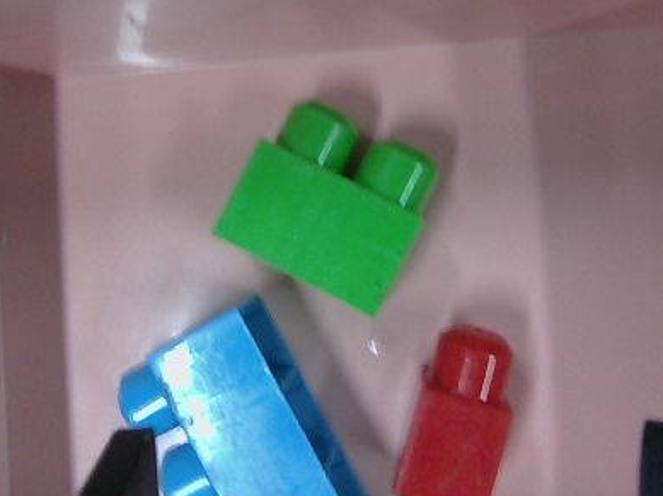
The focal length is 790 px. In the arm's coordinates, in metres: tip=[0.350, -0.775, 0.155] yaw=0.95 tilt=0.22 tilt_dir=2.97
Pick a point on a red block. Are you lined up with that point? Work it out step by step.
Red block: pixel (452, 457)
Where the gripper would land: (406, 343)
Offset right in the image ≈ 0.015 m
Offset up in the image ≈ -0.033 m
Image right, in the arm's axes = (cos(yaw), sin(yaw)) = (cos(0.95), sin(0.95)) = (0.582, 0.813)
Image up, in the arm's axes = (-sin(yaw), cos(yaw)) = (-0.813, 0.582)
Move = offset right × image right + offset up × image up = 0.015 × (0.582, 0.813) + (-0.033) × (-0.813, 0.582) = (0.036, -0.007) m
New position = tip + move = (0.350, -0.775) + (0.036, -0.007) = (0.386, -0.782) m
Length of the move = √(0.036² + (-0.007)²) = 0.037 m
Lined up (within 0.02 m)? 0.037 ≥ 0.02, so no
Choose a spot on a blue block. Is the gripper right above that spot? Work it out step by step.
Blue block: pixel (261, 455)
Where the gripper would land: (406, 343)
Offset right in the image ≈ -0.050 m
Offset up in the image ≈ -0.032 m
Image right, in the arm's axes = (cos(yaw), sin(yaw)) = (cos(0.95), sin(0.95)) = (0.582, 0.813)
Image up, in the arm's axes = (-sin(yaw), cos(yaw)) = (-0.813, 0.582)
Move = offset right × image right + offset up × image up = -0.050 × (0.582, 0.813) + (-0.032) × (-0.813, 0.582) = (-0.003, -0.059) m
New position = tip + move = (0.350, -0.775) + (-0.003, -0.059) = (0.347, -0.834) m
Length of the move = √((-0.003)² + (-0.059)²) = 0.059 m
Lined up (within 0.02 m)? 0.059 ≥ 0.02, so no
